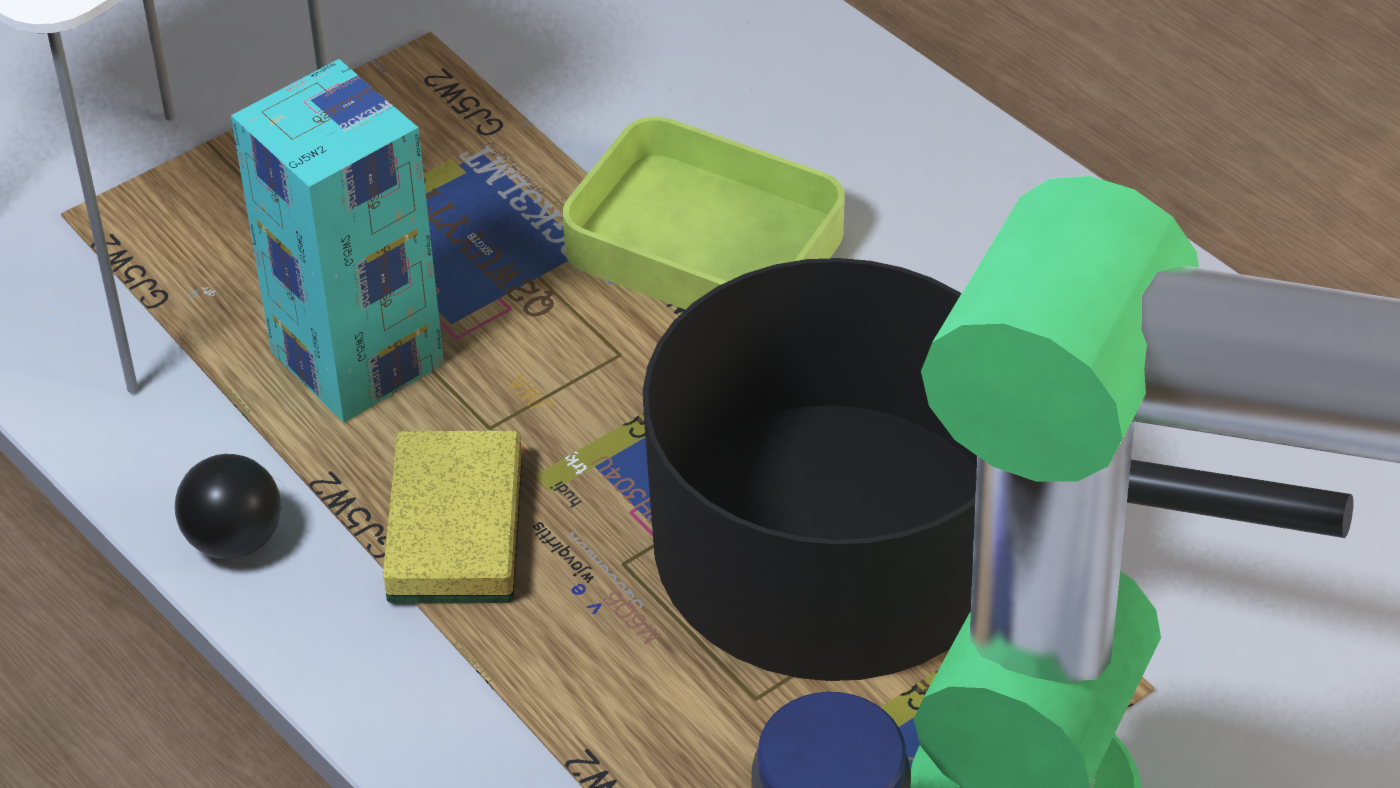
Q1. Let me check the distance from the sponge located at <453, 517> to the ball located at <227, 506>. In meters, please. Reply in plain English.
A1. They're about 0.12 m apart.

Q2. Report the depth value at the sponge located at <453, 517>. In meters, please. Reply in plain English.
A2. Maybe 1.60 m.

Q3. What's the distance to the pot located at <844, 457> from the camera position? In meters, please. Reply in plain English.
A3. About 1.66 m from the camera.

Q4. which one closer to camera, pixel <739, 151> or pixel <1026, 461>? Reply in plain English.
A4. That would be pixel <1026, 461>.

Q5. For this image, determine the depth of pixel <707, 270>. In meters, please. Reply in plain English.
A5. That's 1.76 m.

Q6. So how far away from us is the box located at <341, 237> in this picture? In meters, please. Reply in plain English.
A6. Depth: 1.59 m.

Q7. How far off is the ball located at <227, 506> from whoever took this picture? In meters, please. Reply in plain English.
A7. Around 1.58 m.

